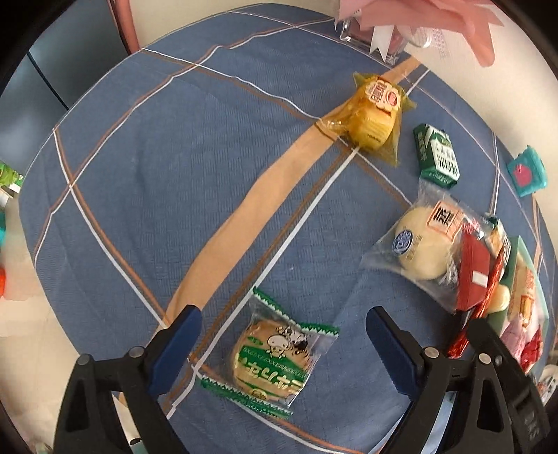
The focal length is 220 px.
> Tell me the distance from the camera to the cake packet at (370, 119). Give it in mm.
139mm
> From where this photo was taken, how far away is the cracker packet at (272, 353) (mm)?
114mm
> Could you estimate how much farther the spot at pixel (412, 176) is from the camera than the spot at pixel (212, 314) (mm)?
38mm
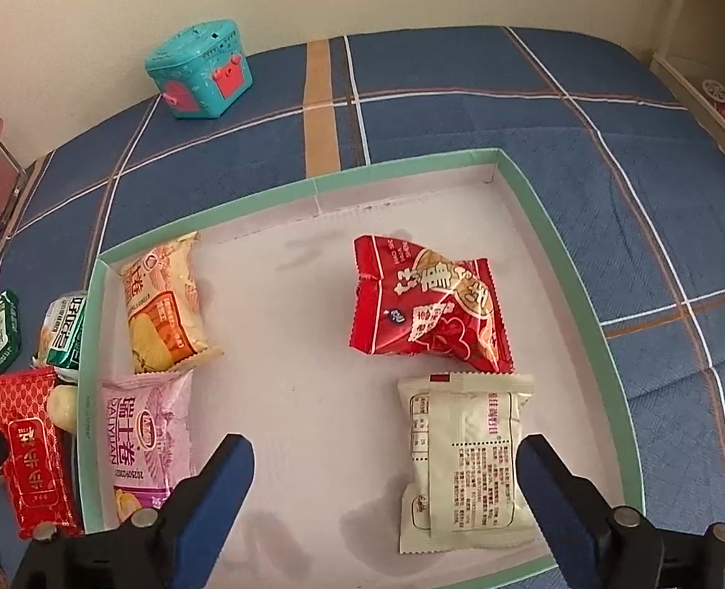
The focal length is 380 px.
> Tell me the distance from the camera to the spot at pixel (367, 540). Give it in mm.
157mm
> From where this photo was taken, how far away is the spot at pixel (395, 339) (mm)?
156mm
